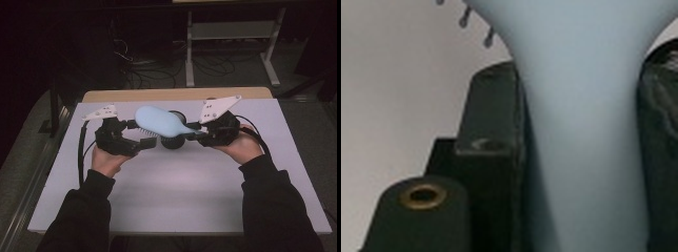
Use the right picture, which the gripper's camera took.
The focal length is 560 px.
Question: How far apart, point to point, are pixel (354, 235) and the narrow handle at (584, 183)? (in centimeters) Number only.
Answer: 21.0

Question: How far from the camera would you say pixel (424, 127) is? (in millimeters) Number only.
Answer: 312

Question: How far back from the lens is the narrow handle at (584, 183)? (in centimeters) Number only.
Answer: 8.9

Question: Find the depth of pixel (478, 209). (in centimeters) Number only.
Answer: 7.4

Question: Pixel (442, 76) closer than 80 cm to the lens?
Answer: Yes.

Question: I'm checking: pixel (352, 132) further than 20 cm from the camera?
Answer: Yes.

